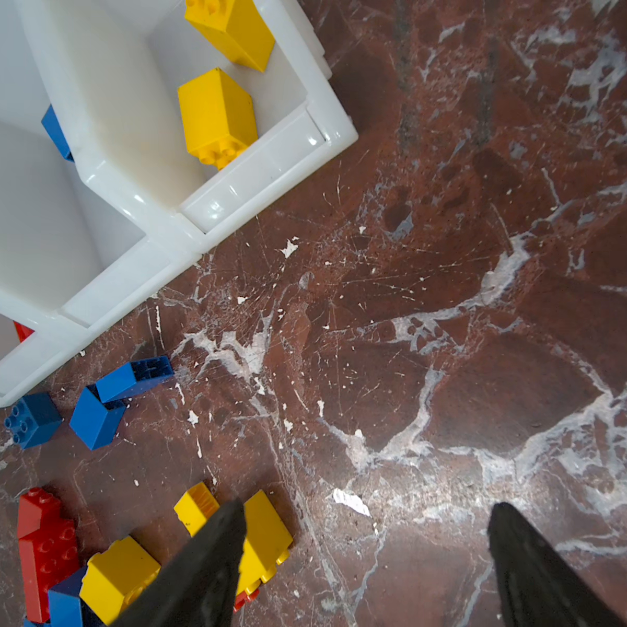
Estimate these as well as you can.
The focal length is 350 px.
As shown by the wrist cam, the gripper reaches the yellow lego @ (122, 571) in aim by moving down.
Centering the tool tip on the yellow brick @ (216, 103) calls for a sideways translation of 8.2 centimeters to the left.
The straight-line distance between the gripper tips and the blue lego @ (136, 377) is 22.3 centimeters.
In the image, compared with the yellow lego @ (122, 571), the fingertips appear higher.
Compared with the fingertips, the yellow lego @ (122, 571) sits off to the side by 18.1 centimeters to the left.
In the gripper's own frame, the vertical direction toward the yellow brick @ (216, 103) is up.
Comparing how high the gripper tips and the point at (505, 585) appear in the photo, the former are higher.
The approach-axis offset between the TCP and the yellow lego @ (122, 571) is 9.9 centimeters.
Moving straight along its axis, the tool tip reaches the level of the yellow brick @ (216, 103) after 17.6 centimeters.
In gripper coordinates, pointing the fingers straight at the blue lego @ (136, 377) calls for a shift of 15.7 centimeters to the left and 6.2 centimeters down.
